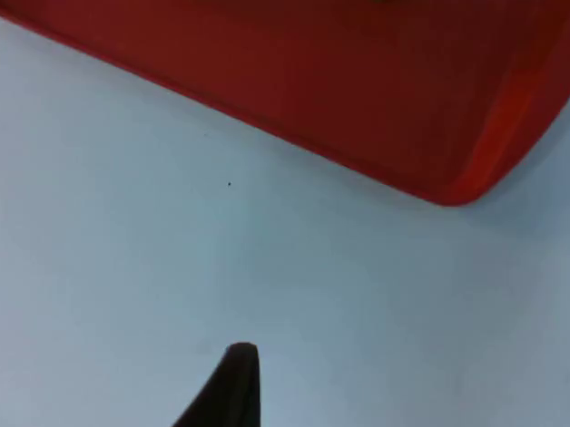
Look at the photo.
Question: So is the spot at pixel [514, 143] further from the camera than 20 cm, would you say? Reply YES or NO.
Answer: YES

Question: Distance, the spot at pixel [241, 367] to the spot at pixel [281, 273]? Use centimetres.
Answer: 22.5 cm

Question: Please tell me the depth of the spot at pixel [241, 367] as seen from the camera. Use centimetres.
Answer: 10.1 cm

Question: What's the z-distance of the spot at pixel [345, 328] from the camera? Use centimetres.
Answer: 31.9 cm

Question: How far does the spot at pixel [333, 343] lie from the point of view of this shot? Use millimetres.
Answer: 317 mm

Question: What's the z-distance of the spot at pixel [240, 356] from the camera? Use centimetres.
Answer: 10.7 cm

